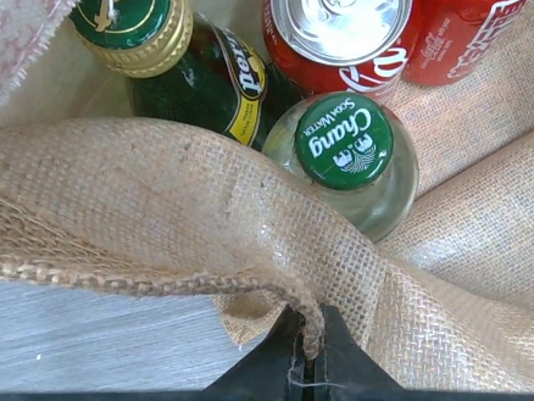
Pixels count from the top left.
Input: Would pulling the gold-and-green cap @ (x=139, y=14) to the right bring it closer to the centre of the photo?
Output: yes
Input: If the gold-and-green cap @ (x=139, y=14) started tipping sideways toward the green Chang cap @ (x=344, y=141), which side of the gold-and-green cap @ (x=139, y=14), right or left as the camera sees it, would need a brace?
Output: right
